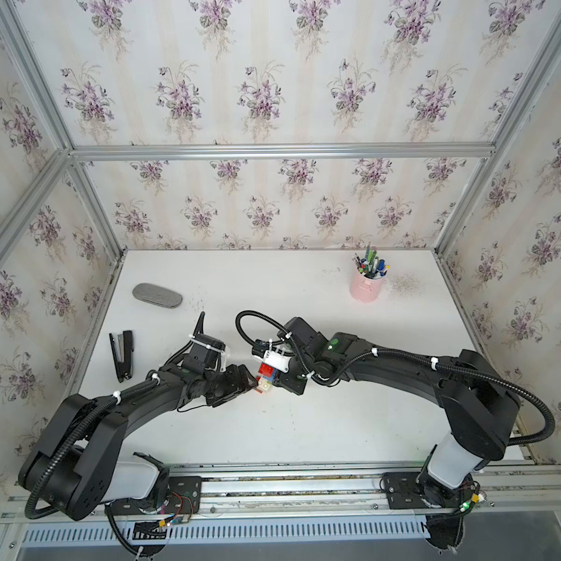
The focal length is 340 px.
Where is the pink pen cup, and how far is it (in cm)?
(363, 288), 102.4 cm
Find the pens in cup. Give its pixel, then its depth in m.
(370, 266), 1.058 m
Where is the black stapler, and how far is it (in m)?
(123, 349), 0.944 m
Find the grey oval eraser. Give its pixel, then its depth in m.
(156, 294), 1.047 m
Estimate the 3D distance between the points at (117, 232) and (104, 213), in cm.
8.5
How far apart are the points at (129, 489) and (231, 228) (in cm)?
82.9
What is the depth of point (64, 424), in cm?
44.2
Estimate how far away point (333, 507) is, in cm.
73.4
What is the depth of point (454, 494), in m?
0.628
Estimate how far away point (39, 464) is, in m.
0.425
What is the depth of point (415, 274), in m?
1.160
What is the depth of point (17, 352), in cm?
78.2
